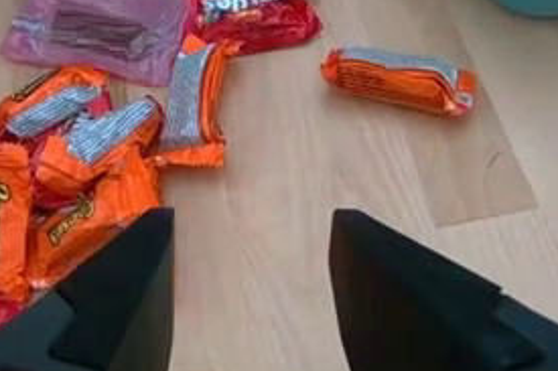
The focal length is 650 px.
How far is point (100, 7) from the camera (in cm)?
40.5
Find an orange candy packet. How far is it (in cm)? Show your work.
Pixel: (419, 82)
Edge pixels: (324, 61), (473, 95)
Apparent span = sqrt((473 - 324)^2 + (95 - 61)^2) = 153 px
Actual span: about 7.6 cm
Depth = focal length * actual span / apparent span = 650 * 7.6 / 153 = 32.3 cm
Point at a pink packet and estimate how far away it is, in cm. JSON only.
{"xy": [112, 29], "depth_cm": 39.4}
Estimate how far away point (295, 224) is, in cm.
31.6
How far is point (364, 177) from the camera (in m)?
0.32
